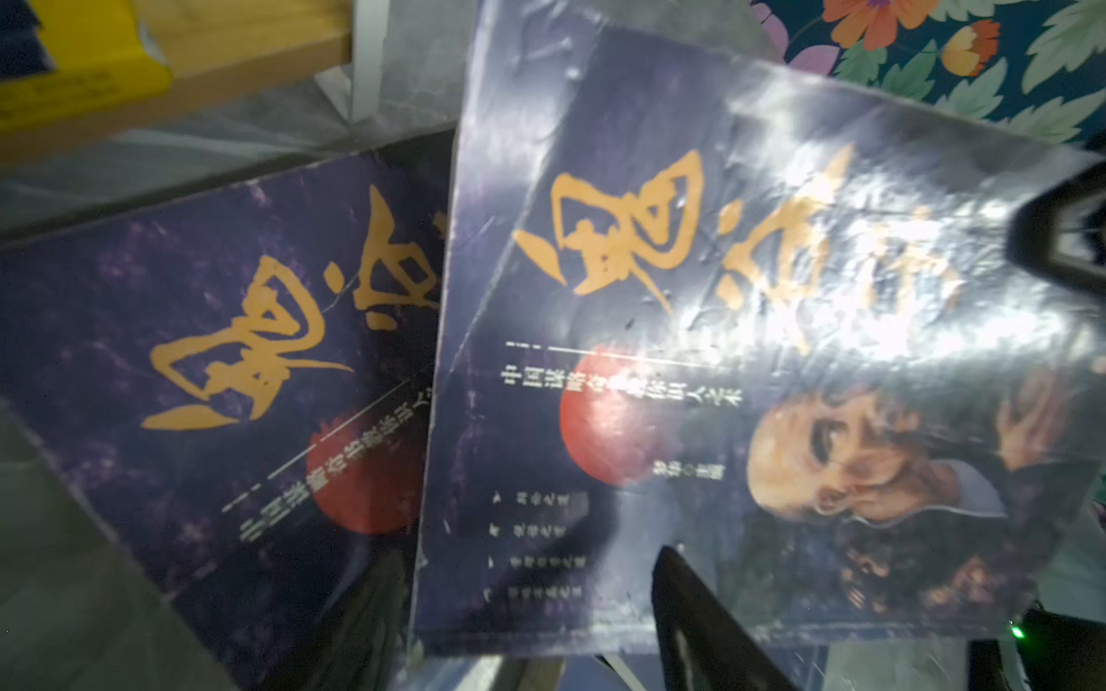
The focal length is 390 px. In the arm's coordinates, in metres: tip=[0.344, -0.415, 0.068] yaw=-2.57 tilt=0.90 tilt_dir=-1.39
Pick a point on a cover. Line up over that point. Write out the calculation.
Cover: at (758, 365)
Where the gripper would land: (527, 573)
Gap right in the picture ≈ 0.054 m
Gap up in the picture ≈ 0.046 m
Picture right, in the arm's axes = (cos(yaw), sin(yaw)) = (cos(-2.57), sin(-2.57)) = (-0.841, -0.541)
Picture up, in the arm's axes = (-sin(yaw), cos(yaw)) = (0.541, -0.841)
Move = gap right × picture right + gap up × picture up = 0.054 × (-0.841, -0.541) + 0.046 × (0.541, -0.841) = (-0.021, -0.068) m
New position = tip + move = (0.344, -0.415) + (-0.021, -0.068) = (0.323, -0.483) m
Length of the move = √((-0.021)² + (-0.068)²) = 0.071 m
Lined up already (within 0.02 m)? 0.071 ≥ 0.02, so no
